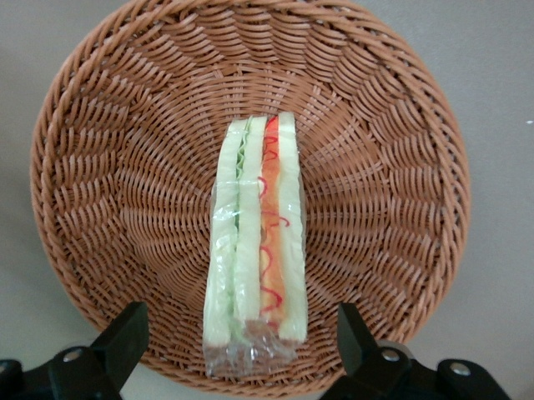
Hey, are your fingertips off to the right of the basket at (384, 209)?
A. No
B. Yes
A. No
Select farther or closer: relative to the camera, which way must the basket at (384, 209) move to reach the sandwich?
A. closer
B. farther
A. closer
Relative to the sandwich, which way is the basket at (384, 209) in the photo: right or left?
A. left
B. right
B. right
